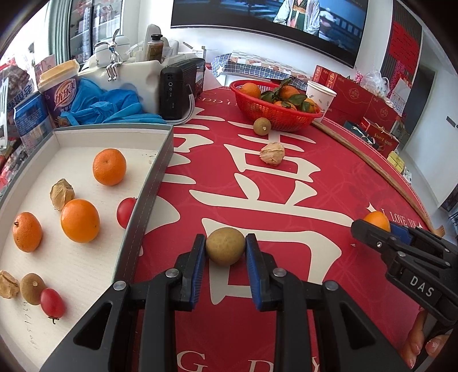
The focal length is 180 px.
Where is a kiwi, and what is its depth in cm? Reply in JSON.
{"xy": [225, 244], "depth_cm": 10.5}
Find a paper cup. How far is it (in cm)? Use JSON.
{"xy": [317, 92], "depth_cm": 28.3}
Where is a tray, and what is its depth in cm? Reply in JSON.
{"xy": [137, 141], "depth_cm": 18.1}
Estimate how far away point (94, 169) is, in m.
0.127
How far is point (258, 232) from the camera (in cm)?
14.3
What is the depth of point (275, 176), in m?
0.190
